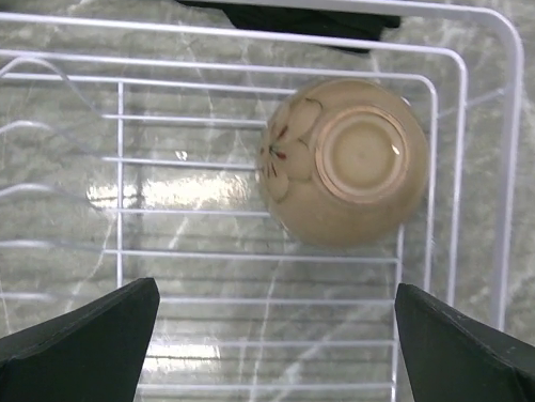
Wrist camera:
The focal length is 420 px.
Query: Tell me the distance from the viewpoint to the beige bowl seen at (344, 155). In cm, please. No need to be exact.
Result: Around 22 cm
Query: Looking at the image, how far left or right of the fingertips is the beige bowl seen at (344, 155)? In cm, please. No need to be exact.
Result: 3 cm to the right
Query: State the lateral offset of the dish rack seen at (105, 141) with respect to the gripper tips. In cm, please. No need to be exact.
Result: 13 cm to the left
